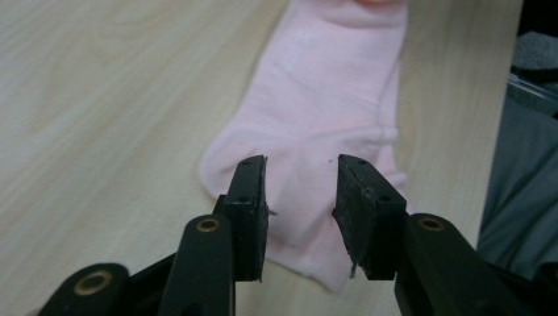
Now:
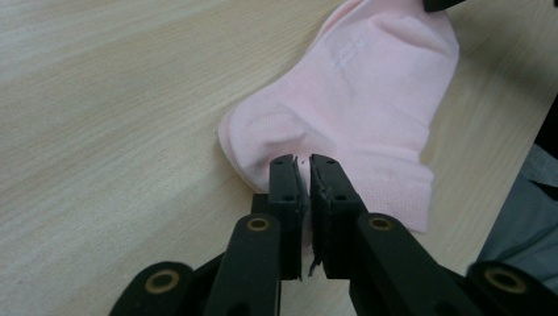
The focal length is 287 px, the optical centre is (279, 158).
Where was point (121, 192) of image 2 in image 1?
hidden
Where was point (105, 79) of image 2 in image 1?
[153, 203]
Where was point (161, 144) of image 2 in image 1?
hidden
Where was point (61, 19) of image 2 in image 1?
[101, 166]
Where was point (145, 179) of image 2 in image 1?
hidden
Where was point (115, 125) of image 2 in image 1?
[175, 239]
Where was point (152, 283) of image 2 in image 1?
on the gripper
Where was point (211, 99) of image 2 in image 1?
hidden
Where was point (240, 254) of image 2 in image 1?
on the gripper
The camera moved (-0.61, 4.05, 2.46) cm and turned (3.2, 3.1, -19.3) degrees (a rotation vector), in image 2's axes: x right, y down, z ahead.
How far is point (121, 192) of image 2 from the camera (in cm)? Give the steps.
In image 1: hidden, so can't triangulate
Depth by eye ≈ 10.5 cm
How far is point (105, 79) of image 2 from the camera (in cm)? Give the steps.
In image 1: (153, 203)
Lens distortion: small
Without the rotation = (153, 203) rotated by (-3.2, -3.1, 19.3) degrees = (123, 172)
Disparity in y = 172 - 79 = 93 px
Pixels from centre = 172 - 158 = 14 px
Depth = (focal length · move down - pixels from centre · move ahead) / disparity = (287 · 4.05 - 14 · 2.46) / 93 = (1162.35 - 34.44) / 93 = 1127.91 / 93 = 12.1 cm
